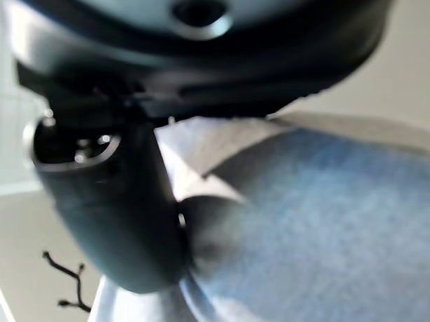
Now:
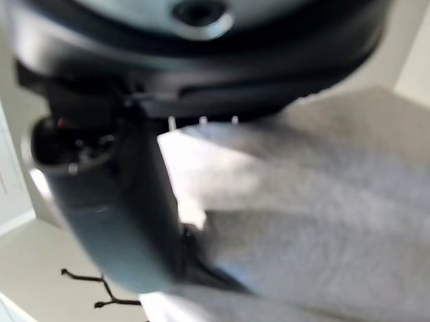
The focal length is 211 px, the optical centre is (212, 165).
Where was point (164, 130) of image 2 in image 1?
on the gripper
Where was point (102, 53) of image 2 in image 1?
on the gripper
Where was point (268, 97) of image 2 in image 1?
on the gripper
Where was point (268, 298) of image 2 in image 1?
out of view
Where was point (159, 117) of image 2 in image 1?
on the gripper
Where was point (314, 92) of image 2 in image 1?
on the gripper
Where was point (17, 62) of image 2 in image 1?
on the gripper
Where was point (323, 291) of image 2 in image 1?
out of view
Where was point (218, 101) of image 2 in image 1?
on the gripper
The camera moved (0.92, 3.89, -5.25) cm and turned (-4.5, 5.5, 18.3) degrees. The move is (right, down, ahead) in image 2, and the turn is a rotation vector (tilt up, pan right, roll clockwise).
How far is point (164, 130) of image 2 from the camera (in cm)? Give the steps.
In image 1: it moves with the camera, so can't triangulate
Depth: about 7.5 cm
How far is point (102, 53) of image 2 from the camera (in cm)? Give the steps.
In image 1: it moves with the camera, so can't triangulate
Depth: about 4.9 cm
